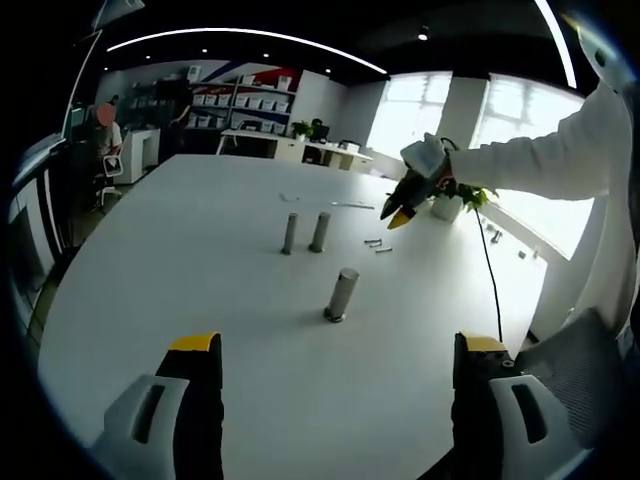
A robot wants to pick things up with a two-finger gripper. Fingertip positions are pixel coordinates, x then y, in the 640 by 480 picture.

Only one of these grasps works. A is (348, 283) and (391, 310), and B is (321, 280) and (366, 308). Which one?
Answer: B

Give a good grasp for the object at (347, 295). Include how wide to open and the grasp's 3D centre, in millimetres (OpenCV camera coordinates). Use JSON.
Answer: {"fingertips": [[323, 288], [359, 302]], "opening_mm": 41, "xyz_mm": [9, 55, 225]}

